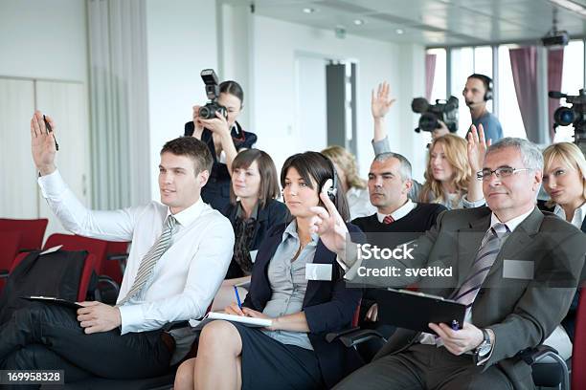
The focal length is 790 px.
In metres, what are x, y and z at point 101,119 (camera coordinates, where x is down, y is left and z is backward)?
(-0.82, 2.07, -8.50)

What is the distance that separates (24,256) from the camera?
161 inches

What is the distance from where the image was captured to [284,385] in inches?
122

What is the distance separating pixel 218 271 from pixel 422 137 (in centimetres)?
1268

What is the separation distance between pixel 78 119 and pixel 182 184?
5.19 metres

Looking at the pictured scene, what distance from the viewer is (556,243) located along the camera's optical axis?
2.77 meters

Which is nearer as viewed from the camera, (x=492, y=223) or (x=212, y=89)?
(x=492, y=223)

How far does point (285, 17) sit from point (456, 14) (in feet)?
8.41

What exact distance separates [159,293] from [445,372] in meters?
1.36

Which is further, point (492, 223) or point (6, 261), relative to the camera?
point (6, 261)

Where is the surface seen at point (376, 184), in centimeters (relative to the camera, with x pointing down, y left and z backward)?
(-6, -46, -436)

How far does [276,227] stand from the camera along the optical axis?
3561 millimetres

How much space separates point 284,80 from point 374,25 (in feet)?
6.63

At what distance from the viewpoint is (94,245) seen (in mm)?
4746

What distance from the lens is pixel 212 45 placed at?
8898mm

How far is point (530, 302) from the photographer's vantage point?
2.69 m

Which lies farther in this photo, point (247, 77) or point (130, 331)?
point (247, 77)

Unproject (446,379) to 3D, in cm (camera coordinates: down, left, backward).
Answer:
(66, -55, -281)

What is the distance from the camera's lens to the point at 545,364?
2971 millimetres

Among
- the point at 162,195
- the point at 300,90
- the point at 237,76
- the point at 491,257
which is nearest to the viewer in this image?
the point at 491,257

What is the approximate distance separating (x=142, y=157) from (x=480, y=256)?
586 cm

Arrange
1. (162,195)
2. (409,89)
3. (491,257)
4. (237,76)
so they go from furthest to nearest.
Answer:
(409,89) → (237,76) → (162,195) → (491,257)

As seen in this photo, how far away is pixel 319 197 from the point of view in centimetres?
338
